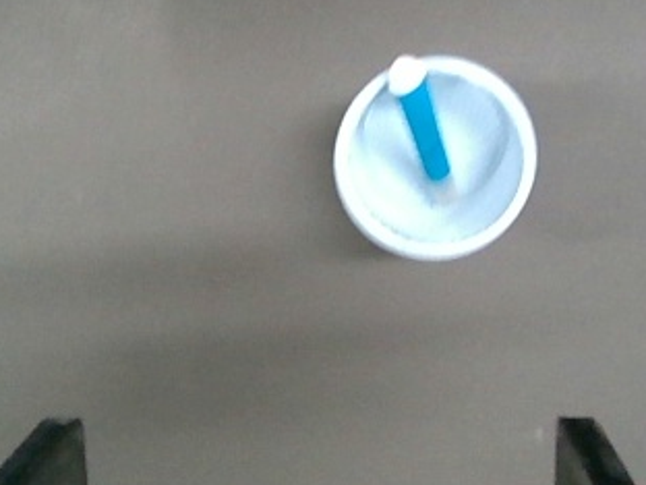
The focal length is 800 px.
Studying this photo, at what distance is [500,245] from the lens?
46.8 centimetres

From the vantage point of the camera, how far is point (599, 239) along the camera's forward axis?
462 mm

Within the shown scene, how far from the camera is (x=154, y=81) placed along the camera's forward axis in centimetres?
46.5

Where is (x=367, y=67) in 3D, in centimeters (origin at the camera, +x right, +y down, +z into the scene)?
(2.6, -10.0, 45.2)

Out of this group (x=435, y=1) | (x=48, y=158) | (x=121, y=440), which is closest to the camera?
(x=435, y=1)

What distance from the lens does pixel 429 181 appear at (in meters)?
0.446

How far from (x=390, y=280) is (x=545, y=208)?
0.329 feet

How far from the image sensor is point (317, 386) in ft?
1.631

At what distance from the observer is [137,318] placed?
1.633 feet

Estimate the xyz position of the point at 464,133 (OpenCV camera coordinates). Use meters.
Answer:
(0.080, -0.062, 0.448)

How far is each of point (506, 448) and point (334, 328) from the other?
0.128 meters

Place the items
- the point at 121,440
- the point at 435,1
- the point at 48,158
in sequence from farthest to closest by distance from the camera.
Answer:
the point at 121,440, the point at 48,158, the point at 435,1

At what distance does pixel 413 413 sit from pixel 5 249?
0.266 m

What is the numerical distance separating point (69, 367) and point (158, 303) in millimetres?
71

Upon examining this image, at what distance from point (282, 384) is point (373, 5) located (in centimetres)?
23.3

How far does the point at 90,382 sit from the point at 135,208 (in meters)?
0.114

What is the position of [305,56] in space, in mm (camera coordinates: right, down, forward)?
(-10, -107, 454)

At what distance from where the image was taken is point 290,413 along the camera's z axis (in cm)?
50.2

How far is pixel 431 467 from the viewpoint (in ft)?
1.646

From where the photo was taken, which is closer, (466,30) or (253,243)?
(466,30)

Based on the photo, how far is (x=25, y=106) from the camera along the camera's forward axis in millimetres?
475

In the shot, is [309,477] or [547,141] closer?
[547,141]
